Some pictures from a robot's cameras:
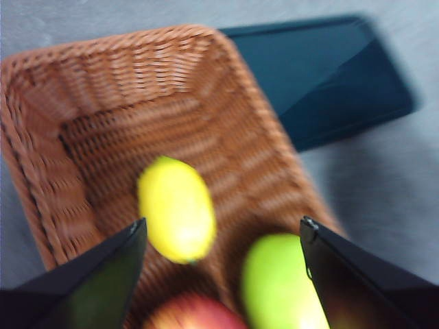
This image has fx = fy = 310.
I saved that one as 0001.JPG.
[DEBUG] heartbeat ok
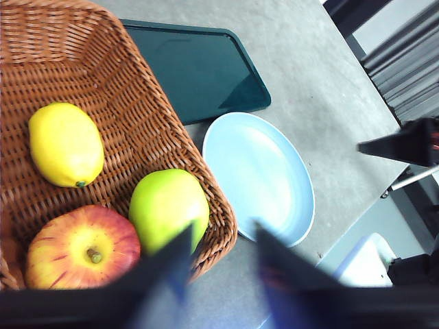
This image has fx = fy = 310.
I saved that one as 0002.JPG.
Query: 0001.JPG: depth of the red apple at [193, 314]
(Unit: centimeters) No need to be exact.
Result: 19
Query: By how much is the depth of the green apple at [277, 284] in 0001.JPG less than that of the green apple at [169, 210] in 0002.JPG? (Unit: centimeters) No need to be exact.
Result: 4
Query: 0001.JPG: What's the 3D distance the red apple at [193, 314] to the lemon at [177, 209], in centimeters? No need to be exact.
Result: 7
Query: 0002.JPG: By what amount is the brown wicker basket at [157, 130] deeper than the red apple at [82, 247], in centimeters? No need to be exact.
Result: 12
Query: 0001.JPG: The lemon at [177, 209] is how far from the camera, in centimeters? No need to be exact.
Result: 22
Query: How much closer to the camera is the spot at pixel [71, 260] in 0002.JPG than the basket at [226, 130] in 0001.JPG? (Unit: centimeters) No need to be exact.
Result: 10
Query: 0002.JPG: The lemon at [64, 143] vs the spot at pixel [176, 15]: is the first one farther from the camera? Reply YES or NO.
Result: NO.
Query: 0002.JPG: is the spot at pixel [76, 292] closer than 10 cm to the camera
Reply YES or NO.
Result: YES.
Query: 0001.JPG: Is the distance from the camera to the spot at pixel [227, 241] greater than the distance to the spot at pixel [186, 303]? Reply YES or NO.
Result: YES.
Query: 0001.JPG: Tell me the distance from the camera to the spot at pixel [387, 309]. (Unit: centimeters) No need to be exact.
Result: 8
